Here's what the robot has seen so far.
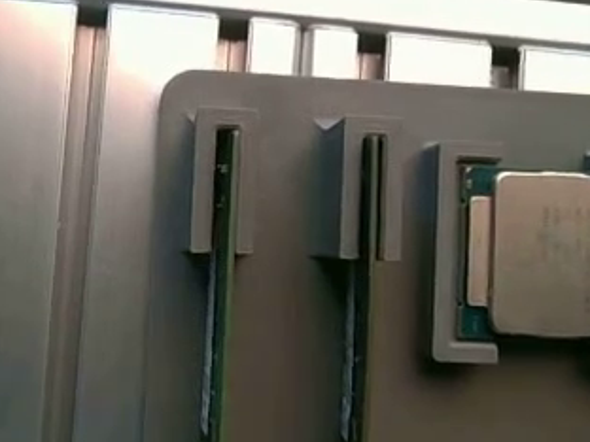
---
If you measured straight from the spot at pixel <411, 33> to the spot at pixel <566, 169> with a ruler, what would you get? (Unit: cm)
Straight-line distance, the spot at pixel <411, 33> to the spot at pixel <566, 169>: 5.9 cm.
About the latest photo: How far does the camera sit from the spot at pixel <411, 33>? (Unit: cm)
The spot at pixel <411, 33> lies at roughly 22.3 cm from the camera.
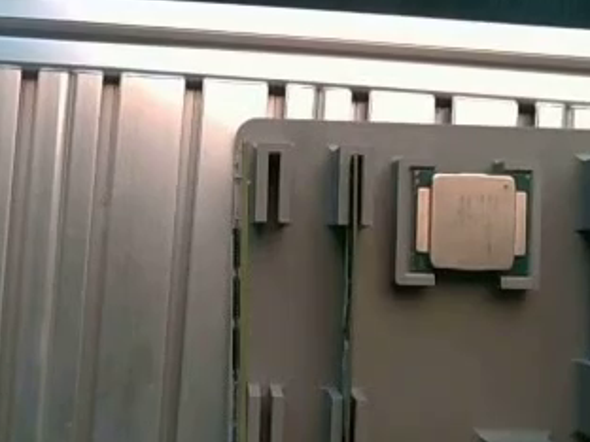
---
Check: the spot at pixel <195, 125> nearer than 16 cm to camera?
Nope
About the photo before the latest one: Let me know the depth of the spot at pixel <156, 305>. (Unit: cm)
From where the picture was taken, the spot at pixel <156, 305> is about 20.1 cm away.
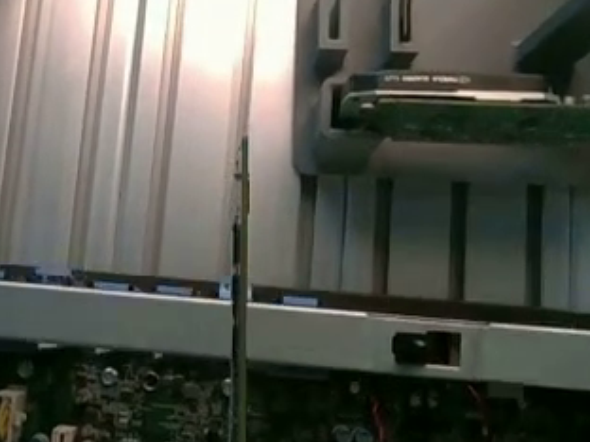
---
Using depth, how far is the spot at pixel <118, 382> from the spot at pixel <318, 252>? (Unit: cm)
The distance from the spot at pixel <118, 382> to the spot at pixel <318, 252> is 12.3 cm.
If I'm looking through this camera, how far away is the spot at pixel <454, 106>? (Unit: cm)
Judging by eye, the spot at pixel <454, 106> is 33.3 cm from the camera.
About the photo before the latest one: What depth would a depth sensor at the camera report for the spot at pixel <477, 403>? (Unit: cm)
The spot at pixel <477, 403> appears at a camera distance of 35.5 cm.
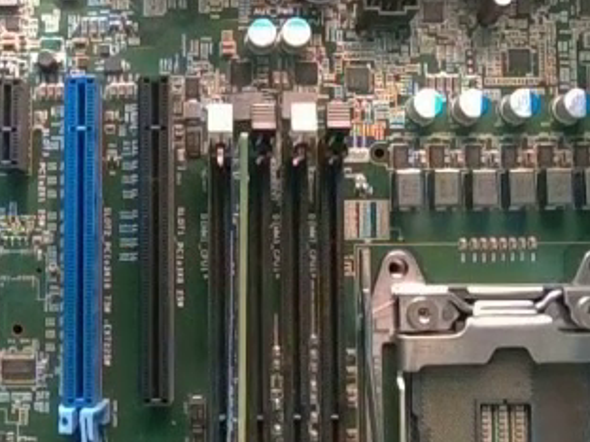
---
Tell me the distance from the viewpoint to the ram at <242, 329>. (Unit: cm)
The range from the camera to the ram at <242, 329> is 20.4 cm.
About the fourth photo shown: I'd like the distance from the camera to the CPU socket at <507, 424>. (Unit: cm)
The range from the camera to the CPU socket at <507, 424> is 21.2 cm.
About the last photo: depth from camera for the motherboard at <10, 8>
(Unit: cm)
From the lens, the motherboard at <10, 8> is about 20.9 cm away.
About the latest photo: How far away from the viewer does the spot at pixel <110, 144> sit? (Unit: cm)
The range from the camera to the spot at pixel <110, 144> is 20.9 cm.
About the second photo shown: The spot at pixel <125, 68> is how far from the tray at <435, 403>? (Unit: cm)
Going straight from the tray at <435, 403> to the spot at pixel <125, 68> covers 21.5 cm.
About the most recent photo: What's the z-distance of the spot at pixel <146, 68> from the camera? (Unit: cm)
Seen from the camera, the spot at pixel <146, 68> lies at a depth of 21.2 cm.
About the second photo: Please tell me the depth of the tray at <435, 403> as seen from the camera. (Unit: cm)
The estimated depth of the tray at <435, 403> from the camera is 35.2 cm.
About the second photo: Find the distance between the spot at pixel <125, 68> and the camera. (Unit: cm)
The camera sees the spot at pixel <125, 68> at a depth of 35.4 cm.
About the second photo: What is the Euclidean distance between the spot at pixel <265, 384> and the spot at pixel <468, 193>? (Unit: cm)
Between the spot at pixel <265, 384> and the spot at pixel <468, 193>, the distance is 12.6 cm.
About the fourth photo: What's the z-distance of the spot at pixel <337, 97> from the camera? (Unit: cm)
Seen from the camera, the spot at pixel <337, 97> lies at a depth of 21.6 cm.
